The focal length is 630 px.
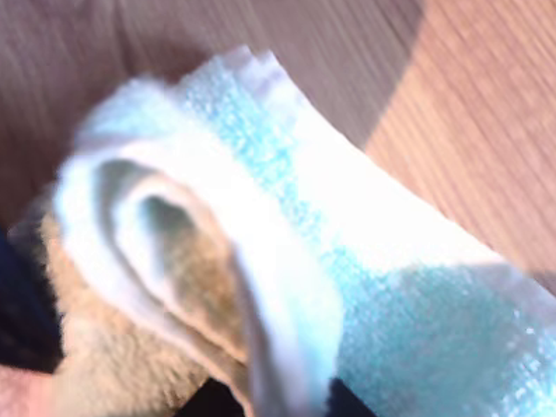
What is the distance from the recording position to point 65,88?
158mm

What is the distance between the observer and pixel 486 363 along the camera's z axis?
0.383 feet

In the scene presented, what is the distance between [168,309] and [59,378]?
0.034m

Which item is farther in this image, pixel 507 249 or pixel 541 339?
pixel 507 249

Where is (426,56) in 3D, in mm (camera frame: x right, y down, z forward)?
(35, -35, 150)

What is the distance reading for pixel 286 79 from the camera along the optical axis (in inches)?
5.48

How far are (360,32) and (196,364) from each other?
0.086 metres

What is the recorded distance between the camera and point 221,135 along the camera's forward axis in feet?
0.432

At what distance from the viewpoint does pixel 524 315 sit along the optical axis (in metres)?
0.119

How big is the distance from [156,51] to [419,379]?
9.8 centimetres

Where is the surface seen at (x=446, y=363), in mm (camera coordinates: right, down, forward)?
(32, 29, 120)

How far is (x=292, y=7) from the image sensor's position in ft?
0.508

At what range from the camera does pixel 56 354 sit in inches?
4.83

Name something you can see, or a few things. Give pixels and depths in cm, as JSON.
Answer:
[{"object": "tea towel", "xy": [437, 308], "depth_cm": 12.5}]

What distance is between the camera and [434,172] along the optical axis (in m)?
0.147

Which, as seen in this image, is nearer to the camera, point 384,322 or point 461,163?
point 384,322

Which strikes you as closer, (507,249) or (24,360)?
(24,360)

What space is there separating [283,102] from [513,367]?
0.069m
